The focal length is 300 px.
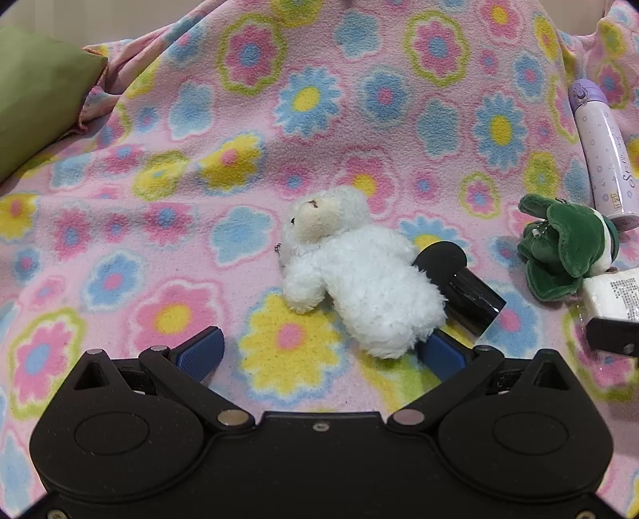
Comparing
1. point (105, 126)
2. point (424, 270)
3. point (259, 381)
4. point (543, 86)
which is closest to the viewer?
point (259, 381)

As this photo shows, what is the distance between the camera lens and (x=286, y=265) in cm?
16.0

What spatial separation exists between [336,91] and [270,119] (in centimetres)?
6.2

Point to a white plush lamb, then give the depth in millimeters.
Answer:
(352, 272), 139 millimeters

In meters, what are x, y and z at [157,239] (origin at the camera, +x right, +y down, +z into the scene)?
(-0.121, -0.016, 0.193)

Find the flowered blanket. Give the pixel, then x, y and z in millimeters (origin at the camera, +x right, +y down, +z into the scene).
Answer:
(359, 100), at (32, -137, 226)

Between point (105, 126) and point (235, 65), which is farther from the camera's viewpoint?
point (105, 126)

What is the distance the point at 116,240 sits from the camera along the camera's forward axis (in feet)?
0.606

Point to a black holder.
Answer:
(459,279)

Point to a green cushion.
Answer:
(36, 95)

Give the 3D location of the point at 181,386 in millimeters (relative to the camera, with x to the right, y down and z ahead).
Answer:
(-39, 34, 69)

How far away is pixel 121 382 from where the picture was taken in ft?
0.214

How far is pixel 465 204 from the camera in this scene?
0.783ft

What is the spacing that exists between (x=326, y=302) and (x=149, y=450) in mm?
122

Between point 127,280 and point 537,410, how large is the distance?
0.214m

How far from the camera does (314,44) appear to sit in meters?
0.220

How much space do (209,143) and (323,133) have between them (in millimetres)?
102

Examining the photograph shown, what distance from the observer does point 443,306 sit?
0.466 feet

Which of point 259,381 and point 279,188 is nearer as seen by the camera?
point 259,381

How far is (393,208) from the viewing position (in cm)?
23.4

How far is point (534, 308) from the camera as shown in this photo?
0.151 metres
